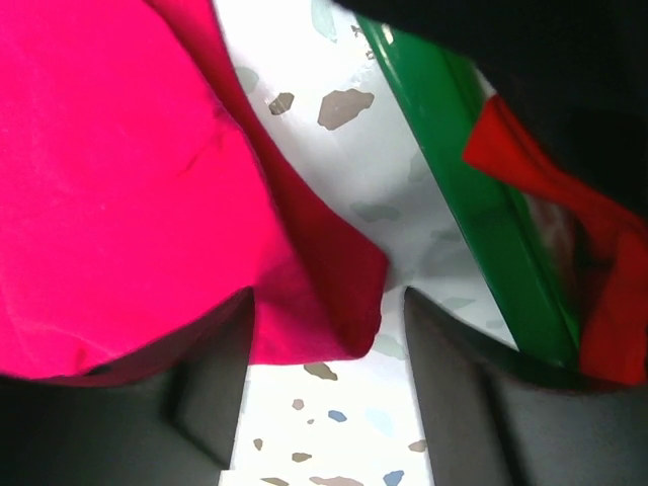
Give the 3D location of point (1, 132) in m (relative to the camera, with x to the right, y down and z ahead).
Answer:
(-0.144, -0.051, 0.171)

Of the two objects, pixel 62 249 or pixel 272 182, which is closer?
pixel 272 182

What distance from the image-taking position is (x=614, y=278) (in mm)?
71

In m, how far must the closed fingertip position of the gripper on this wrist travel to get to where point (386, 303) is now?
0.030

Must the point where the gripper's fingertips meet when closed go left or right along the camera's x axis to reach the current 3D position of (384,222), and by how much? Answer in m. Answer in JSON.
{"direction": "right", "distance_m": 0.021}

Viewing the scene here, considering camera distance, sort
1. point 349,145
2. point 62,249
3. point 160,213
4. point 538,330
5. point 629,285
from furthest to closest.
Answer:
point 62,249 → point 160,213 → point 349,145 → point 538,330 → point 629,285

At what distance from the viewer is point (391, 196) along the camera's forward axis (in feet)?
0.484

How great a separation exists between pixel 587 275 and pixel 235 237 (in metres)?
0.120

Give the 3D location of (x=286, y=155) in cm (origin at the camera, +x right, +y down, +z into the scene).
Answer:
(-1.7, -3.5, 15.0)

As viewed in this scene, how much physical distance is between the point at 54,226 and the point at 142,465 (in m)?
0.161

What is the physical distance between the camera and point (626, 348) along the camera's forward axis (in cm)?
7.1

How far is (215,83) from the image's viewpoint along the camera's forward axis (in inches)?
5.59

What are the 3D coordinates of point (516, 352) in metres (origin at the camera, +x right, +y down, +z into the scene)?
(0.040, 0.022, 0.086)

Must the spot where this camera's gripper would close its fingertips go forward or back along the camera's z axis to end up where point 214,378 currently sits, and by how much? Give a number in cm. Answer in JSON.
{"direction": "back", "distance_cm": 5.5}

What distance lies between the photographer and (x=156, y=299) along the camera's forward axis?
0.185m

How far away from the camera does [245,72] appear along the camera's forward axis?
0.461 ft

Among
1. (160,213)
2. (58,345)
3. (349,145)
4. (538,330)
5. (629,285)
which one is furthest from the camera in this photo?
(58,345)

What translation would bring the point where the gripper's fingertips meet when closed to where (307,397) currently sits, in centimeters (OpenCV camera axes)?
(-1.1, 5.6, 5.0)

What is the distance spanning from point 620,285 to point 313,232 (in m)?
0.100

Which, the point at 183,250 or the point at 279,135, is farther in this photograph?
the point at 183,250

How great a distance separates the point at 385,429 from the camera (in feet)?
0.646

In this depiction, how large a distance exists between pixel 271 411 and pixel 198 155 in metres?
0.136

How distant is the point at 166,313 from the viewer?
185mm

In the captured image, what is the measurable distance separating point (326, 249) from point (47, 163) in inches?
5.06

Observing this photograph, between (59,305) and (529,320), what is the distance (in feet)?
0.699

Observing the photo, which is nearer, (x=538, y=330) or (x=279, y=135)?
(x=538, y=330)

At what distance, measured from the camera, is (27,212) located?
0.184m
